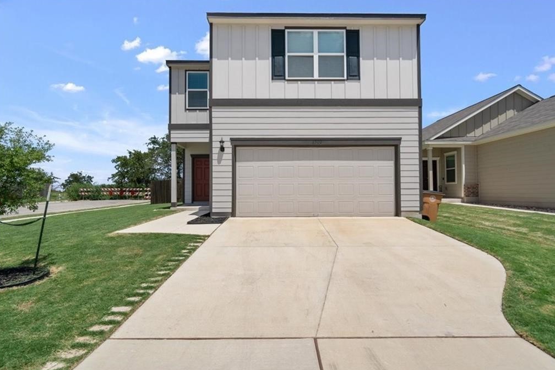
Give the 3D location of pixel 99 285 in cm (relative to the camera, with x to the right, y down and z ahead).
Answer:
(-235, 134, 423)

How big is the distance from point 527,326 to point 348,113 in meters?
7.65

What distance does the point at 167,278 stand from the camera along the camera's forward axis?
4508 mm

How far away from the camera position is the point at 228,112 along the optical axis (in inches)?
389

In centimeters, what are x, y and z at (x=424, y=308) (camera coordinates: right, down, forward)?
(165, 138, 358)

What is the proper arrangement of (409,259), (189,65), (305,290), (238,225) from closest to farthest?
(305,290) → (409,259) → (238,225) → (189,65)

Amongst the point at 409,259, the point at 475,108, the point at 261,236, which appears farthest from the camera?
the point at 475,108

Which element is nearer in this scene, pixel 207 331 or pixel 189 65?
pixel 207 331

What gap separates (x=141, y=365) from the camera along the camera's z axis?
2.58 metres

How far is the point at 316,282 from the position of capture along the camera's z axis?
4355 millimetres

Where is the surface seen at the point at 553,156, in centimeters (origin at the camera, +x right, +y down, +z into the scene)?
(1032, -105, 1191)

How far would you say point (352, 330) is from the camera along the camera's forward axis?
3.11 m

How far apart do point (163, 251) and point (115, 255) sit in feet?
2.61

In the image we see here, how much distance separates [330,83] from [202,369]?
8977 mm

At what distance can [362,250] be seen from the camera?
233 inches

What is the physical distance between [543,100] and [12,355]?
21066 mm

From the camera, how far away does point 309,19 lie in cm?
964

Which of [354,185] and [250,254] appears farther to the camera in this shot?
[354,185]

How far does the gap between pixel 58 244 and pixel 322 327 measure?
243 inches

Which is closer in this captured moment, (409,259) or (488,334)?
(488,334)

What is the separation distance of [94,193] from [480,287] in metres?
29.2

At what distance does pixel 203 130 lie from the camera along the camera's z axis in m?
13.7

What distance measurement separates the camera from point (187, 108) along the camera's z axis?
13835 mm
